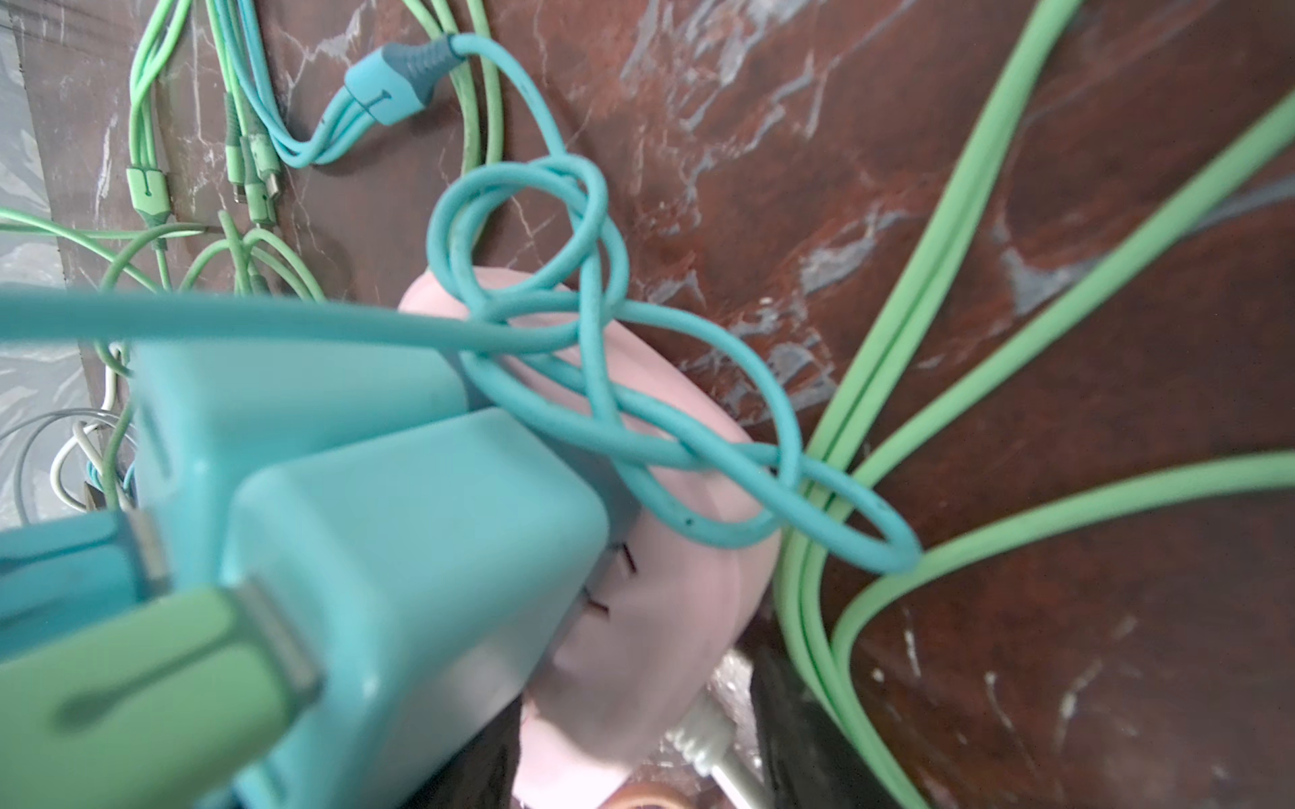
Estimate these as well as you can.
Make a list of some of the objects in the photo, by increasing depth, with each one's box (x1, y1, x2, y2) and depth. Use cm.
1. green cable: [775, 0, 1295, 806], 7.8 cm
2. pink power strip: [399, 273, 778, 809], 8.6 cm
3. white cable: [666, 690, 774, 809], 9.2 cm
4. green cable: [467, 0, 505, 164], 11.5 cm
5. green cable: [403, 0, 481, 175], 11.8 cm
6. green cable: [218, 210, 252, 295], 17.7 cm
7. teal cable: [207, 0, 504, 173], 17.8 cm
8. green cable: [130, 0, 192, 168], 22.7 cm

